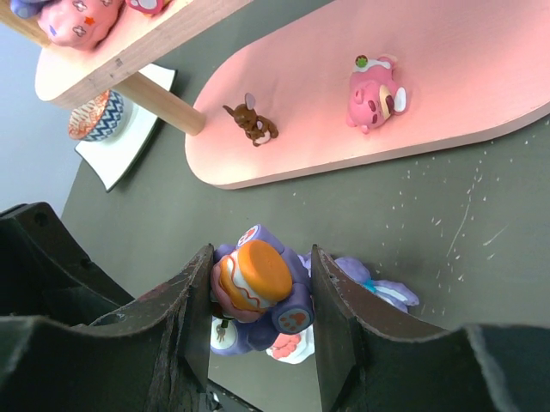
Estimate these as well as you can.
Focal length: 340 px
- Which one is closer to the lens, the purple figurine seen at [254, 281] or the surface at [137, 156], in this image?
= purple figurine seen at [254, 281]
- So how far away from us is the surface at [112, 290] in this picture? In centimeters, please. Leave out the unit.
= 17.7
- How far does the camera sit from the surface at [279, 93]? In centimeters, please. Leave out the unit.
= 33.9
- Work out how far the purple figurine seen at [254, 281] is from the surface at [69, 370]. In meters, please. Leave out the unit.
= 0.080
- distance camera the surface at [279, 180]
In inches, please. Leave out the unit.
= 13.6
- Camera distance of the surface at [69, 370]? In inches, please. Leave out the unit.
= 1.4
